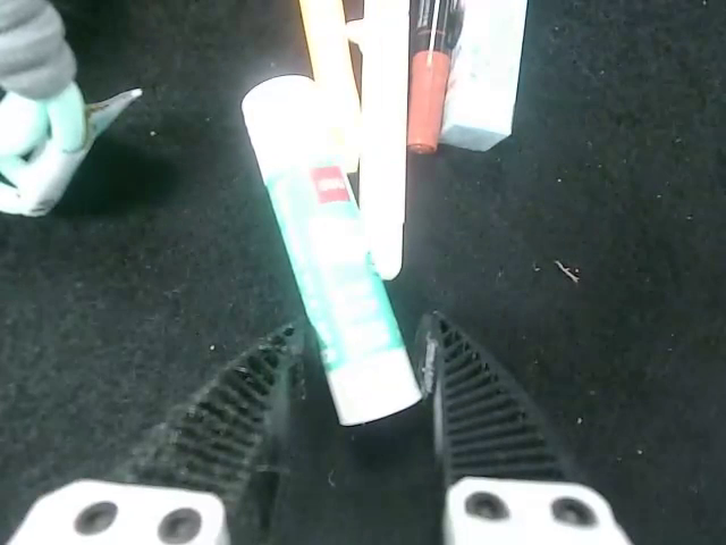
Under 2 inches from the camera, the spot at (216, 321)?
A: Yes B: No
B
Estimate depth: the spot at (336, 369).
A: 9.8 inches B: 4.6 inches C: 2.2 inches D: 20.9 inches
B
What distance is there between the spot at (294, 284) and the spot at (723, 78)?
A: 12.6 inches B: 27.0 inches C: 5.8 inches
C
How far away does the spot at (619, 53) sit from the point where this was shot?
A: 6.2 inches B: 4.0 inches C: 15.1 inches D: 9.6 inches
A
